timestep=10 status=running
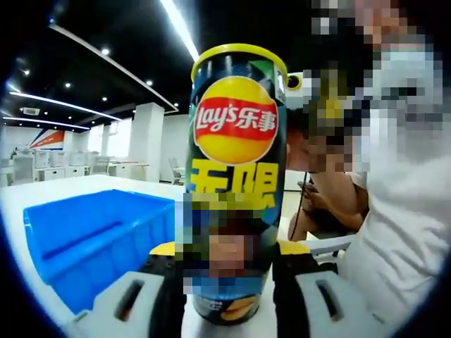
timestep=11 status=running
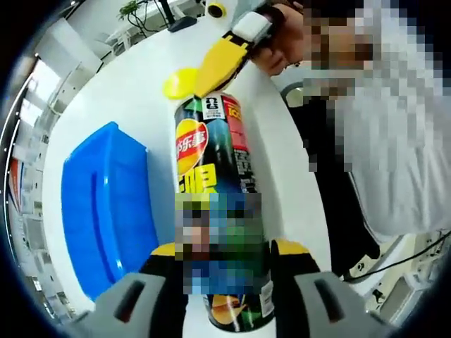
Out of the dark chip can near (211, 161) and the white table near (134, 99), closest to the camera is the dark chip can.
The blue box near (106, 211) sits 9.1 centimeters from the camera.
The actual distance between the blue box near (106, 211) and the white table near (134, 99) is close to 22.6 centimeters.
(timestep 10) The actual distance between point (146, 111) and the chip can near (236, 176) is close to 478.1 centimeters.
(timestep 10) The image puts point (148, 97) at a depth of 360.4 centimeters.
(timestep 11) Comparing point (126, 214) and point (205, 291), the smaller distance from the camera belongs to point (205, 291).
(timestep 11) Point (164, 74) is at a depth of 21.8 centimeters.
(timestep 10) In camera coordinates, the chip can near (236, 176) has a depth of 6.6 centimeters.
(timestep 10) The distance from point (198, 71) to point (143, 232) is 15.3 centimeters.
